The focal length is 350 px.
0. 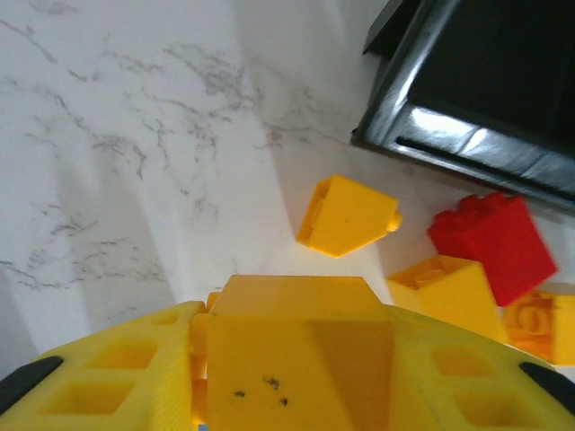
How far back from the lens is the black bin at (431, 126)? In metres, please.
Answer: Approximately 0.138 meters
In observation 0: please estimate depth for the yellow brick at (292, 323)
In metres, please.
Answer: Approximately 0.071 meters
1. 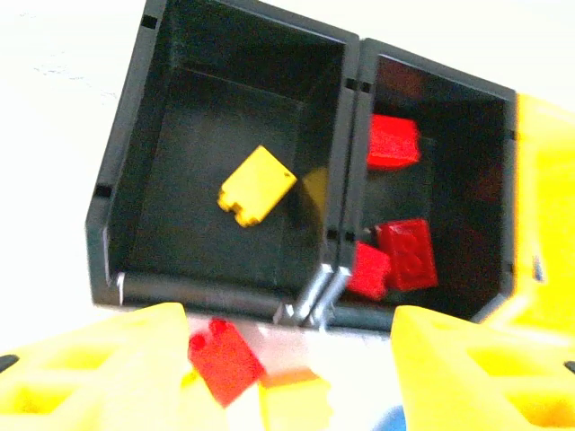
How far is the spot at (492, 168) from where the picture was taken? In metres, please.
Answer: Approximately 0.238 meters
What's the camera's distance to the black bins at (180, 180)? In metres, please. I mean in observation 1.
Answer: Approximately 0.244 meters
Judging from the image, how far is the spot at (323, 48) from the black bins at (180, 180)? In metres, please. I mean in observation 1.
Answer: Approximately 0.127 meters
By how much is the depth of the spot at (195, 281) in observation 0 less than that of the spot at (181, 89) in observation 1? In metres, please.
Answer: 0.090 meters
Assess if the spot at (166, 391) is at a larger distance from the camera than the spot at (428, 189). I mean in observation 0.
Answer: No
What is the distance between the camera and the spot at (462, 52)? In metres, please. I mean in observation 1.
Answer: Approximately 0.338 meters
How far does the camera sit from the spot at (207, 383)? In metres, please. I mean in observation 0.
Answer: Approximately 0.077 meters
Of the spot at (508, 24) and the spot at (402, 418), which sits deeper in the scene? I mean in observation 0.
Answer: The spot at (508, 24)
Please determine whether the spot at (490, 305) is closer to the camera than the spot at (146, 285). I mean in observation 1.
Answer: No
